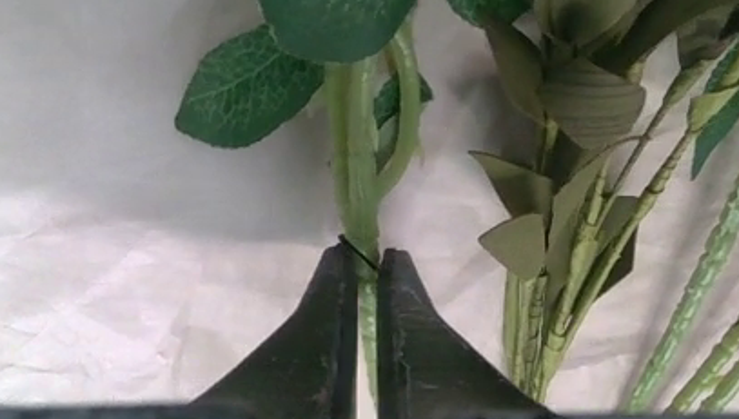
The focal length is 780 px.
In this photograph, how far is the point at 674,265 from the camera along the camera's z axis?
202 millimetres

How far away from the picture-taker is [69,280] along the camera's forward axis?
0.435 ft

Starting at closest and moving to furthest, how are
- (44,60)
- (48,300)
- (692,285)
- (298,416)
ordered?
(298,416) → (44,60) → (48,300) → (692,285)

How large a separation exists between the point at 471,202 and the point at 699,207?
0.219 ft

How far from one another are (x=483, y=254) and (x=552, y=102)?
0.054 metres

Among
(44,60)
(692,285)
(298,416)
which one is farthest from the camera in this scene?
(692,285)

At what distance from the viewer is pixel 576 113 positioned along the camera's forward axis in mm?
130

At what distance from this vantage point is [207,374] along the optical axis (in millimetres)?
159

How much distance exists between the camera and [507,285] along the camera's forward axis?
174 millimetres

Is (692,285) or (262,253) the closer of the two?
(262,253)

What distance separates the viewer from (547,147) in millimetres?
143

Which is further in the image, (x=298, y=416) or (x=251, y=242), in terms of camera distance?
(x=251, y=242)

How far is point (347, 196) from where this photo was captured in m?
0.132

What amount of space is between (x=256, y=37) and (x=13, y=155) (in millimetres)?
40

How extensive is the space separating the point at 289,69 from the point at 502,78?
0.037 meters

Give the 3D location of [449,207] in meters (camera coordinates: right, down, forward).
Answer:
(0.017, -0.001, 0.163)

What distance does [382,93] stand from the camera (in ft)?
0.420

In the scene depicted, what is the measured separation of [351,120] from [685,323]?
0.132 meters

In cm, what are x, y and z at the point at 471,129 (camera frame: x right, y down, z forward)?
(2.0, -1.6, 15.2)

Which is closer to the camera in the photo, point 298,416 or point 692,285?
point 298,416

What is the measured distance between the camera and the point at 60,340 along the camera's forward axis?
0.139 m

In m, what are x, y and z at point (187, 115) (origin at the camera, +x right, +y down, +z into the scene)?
(-0.028, -0.015, 0.120)

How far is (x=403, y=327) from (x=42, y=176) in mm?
61
